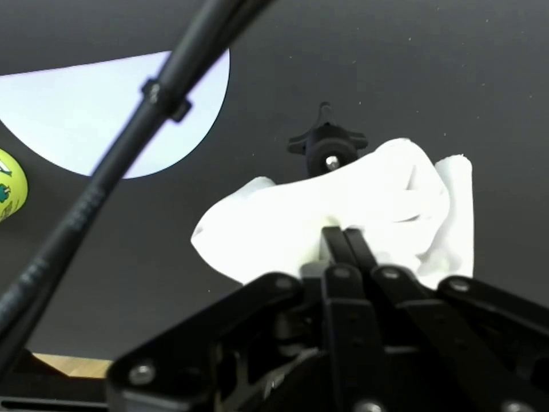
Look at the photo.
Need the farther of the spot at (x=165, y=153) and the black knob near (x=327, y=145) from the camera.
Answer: the spot at (x=165, y=153)
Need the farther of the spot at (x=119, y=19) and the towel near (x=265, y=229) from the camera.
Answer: the spot at (x=119, y=19)
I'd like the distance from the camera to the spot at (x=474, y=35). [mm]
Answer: 401 mm
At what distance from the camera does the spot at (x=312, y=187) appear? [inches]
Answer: 7.1 in
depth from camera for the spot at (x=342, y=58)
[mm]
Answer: 410 mm
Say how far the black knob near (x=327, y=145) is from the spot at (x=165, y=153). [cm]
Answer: 28.9 cm
